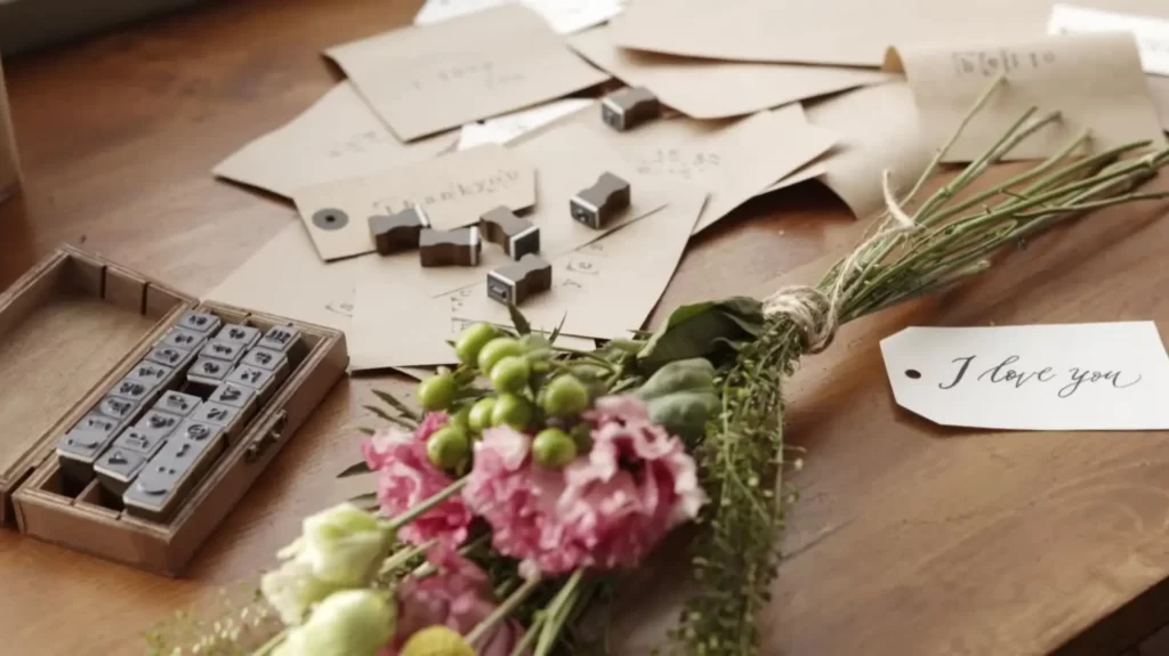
How far does the pink carnation flower @ column 587, row 493 lie from the point of view of this shot?
A) 522mm B) 255mm
Answer: A) 522mm
Find out if the green berry cluster is farther than 400mm from the camera
A) No B) Yes
Answer: B) Yes
what's the real distance the pink carnation flower @ column 587, row 493 to the green berry cluster @ column 506, row 398
A) 18mm B) 79mm C) 37mm
Answer: C) 37mm
how far away is the surface at column 770, row 184 from the camera in this shot
A) 347mm B) 746mm
Answer: B) 746mm
At what distance from the camera does the surface at column 948, row 430 appear?
A) 134mm B) 294mm C) 644mm D) 61mm
Answer: C) 644mm
